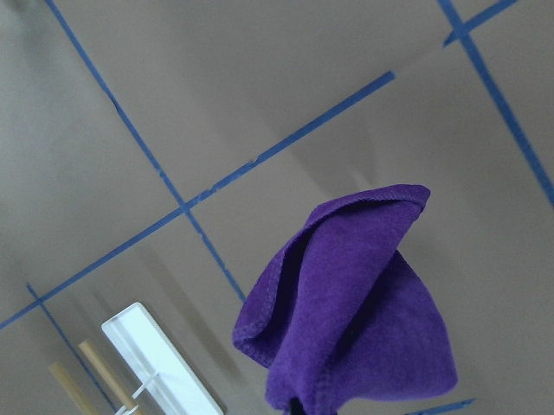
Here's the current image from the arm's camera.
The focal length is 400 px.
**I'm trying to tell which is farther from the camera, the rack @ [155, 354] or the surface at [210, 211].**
the rack @ [155, 354]

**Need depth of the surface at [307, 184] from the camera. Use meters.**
about 0.486 meters

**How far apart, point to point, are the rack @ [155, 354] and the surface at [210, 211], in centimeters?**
about 29.7 centimeters

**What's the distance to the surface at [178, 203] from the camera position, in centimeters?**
about 56.2 centimeters

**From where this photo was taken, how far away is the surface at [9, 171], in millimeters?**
about 666 millimeters

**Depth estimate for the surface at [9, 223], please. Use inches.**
about 27.9 inches

